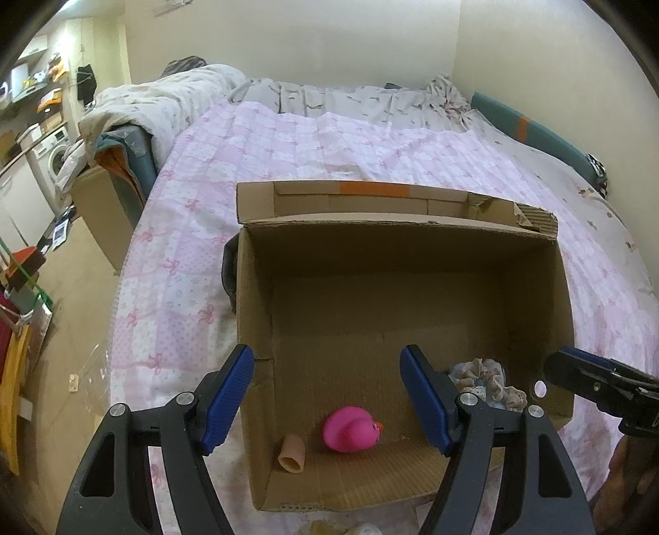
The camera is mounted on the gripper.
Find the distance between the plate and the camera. I'd need a view that shows the plate, and this one doesn't.
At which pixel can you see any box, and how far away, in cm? (412, 263), 23 centimetres
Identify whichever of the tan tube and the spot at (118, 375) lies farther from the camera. the spot at (118, 375)
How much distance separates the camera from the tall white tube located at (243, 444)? This image doesn't seem to have a tall white tube in it.
